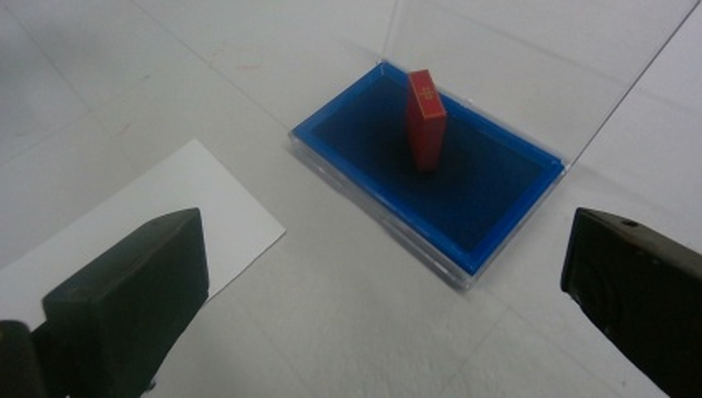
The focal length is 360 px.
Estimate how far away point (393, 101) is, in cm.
22.6
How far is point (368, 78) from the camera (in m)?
0.24
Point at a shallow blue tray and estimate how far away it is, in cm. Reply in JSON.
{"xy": [505, 229], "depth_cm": 17.5}
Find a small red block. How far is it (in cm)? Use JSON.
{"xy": [424, 118], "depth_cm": 16.1}
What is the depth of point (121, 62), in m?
0.30
